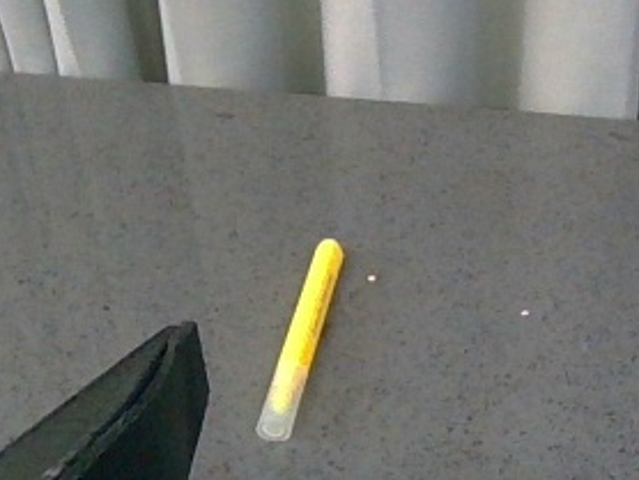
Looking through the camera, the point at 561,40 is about 61.7 cm away.
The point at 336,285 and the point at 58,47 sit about 34.2 cm from each other.
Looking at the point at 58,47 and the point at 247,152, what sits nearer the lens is the point at 247,152.
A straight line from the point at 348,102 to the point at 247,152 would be 9.9 cm long.
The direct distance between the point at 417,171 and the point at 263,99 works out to 15.0 cm.
